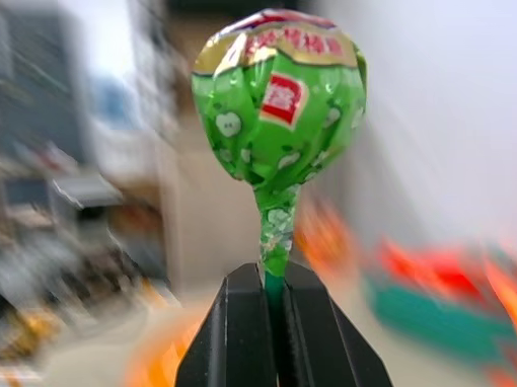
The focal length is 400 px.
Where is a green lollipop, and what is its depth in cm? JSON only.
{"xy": [280, 78], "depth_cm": 7.5}
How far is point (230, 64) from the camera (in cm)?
8.0
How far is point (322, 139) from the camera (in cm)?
7.9
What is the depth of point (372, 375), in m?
0.063
